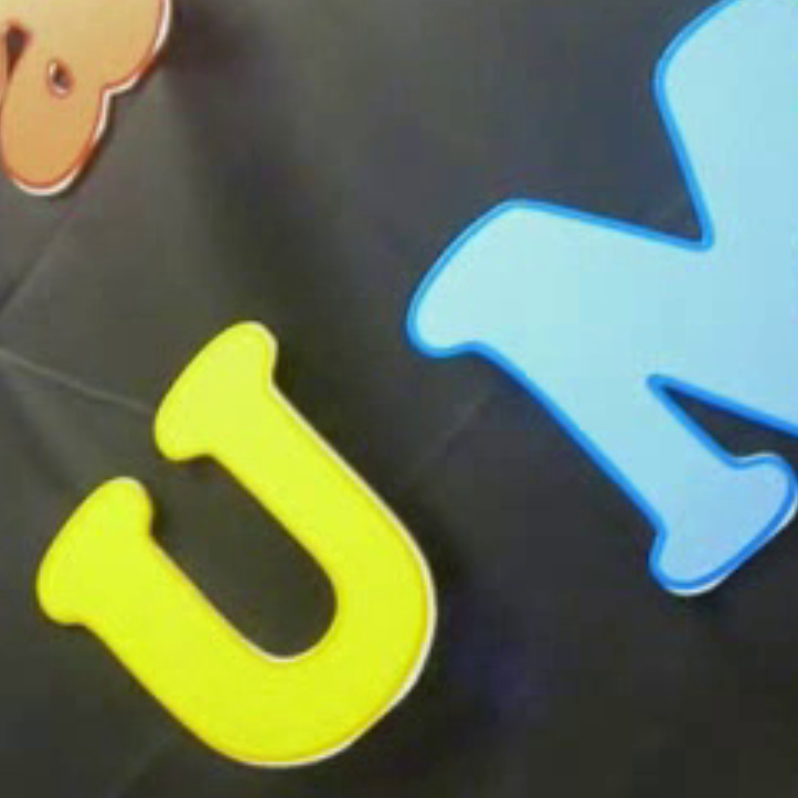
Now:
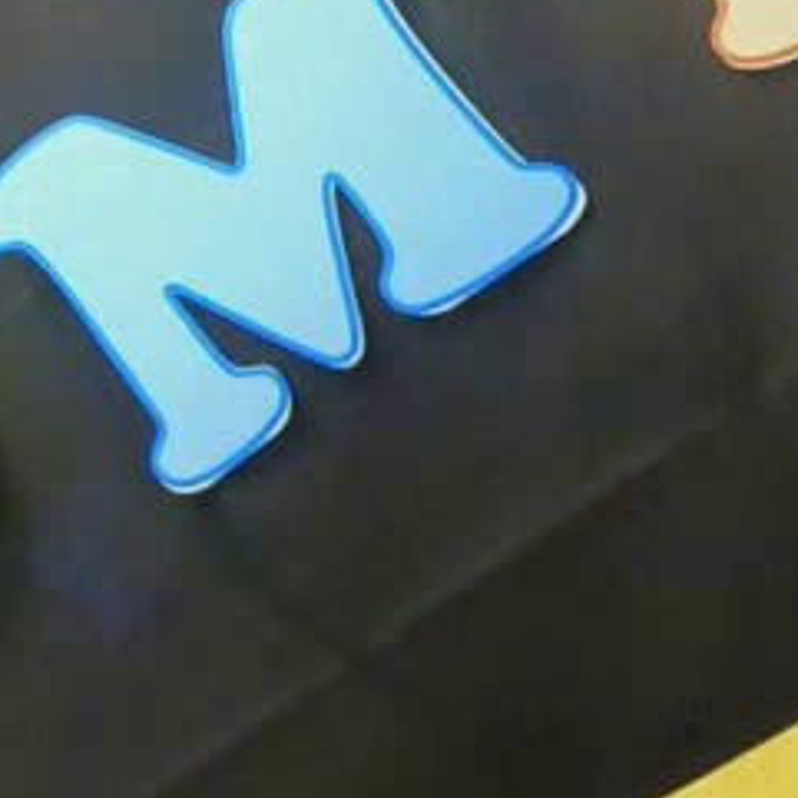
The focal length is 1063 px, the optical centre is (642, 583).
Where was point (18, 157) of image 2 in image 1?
[454, 250]
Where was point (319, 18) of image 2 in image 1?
[758, 74]
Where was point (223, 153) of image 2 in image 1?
[687, 229]
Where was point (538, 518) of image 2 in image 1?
out of view
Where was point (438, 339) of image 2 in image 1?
out of view
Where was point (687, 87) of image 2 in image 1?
out of view
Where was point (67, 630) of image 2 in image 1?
[571, 744]
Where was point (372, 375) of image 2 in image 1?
out of view
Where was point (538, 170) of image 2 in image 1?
out of view
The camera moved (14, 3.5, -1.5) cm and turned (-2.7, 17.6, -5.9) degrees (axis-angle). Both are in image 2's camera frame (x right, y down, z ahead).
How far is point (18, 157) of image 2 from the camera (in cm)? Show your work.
In image 1: (454, 250)
Lens distortion: too large to triangulate
Depth ~ 57.9 cm
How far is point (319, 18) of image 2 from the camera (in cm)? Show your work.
In image 1: (758, 74)
Lens distortion: too large to triangulate
Depth ~ 56.8 cm
